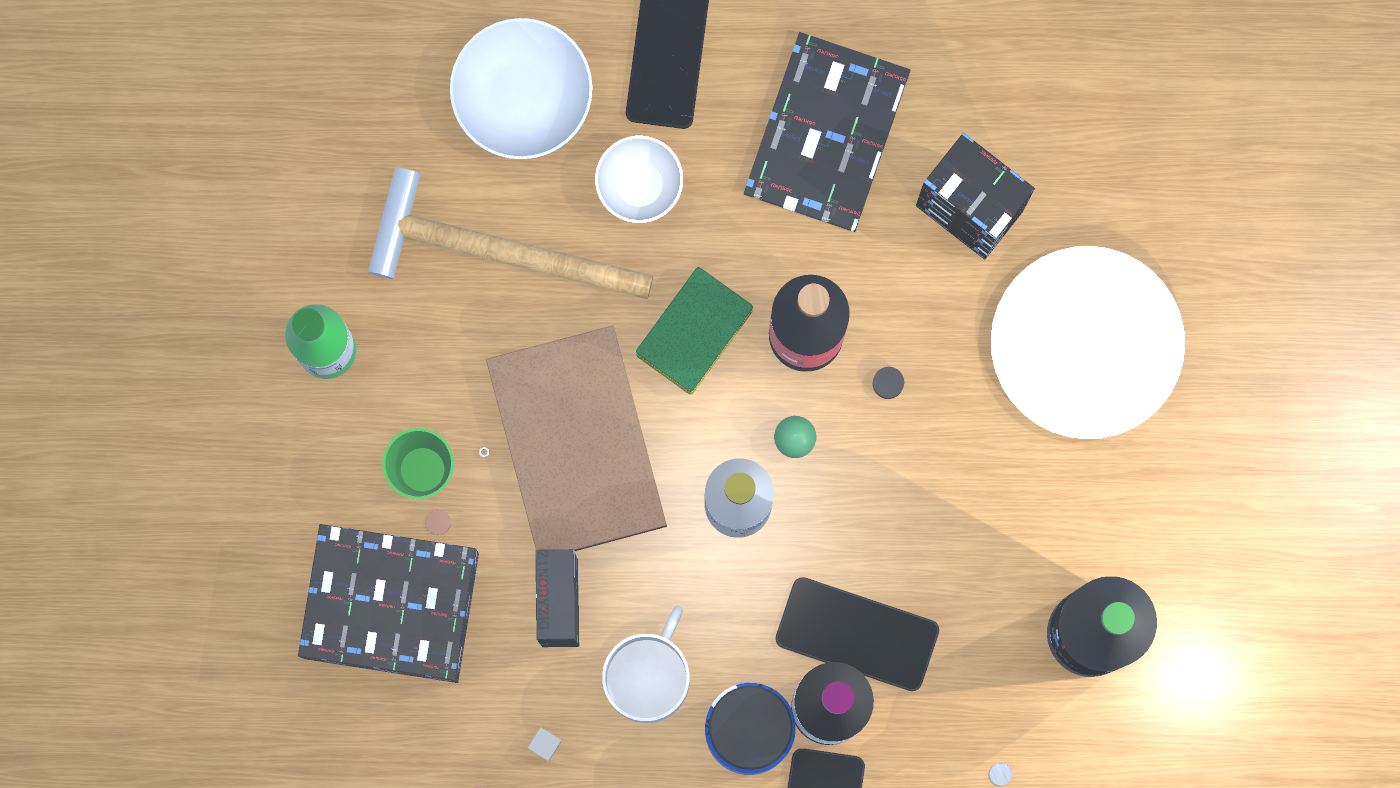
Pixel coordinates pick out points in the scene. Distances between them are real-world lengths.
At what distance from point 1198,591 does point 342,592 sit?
0.861 meters

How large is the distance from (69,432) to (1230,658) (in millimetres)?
1194

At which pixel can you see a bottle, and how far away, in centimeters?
(808,322), 440.5 centimeters

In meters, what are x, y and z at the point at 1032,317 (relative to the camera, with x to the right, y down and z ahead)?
(0.337, -0.078, 4.642)

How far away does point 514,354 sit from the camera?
181.88 inches

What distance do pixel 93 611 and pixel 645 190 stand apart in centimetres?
70.2

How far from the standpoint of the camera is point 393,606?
14.898 feet

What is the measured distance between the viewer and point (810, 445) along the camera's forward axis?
460.2 centimetres

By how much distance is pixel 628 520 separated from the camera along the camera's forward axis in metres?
4.603

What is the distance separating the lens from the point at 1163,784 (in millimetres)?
4602

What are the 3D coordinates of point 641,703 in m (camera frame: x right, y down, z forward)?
(-0.059, 0.311, 4.606)

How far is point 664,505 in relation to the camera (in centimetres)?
462.9

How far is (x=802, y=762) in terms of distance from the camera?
459.6 cm

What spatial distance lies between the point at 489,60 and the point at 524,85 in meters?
0.044

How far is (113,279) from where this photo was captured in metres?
4.652

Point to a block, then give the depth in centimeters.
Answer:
[544, 744], 458.1 centimeters
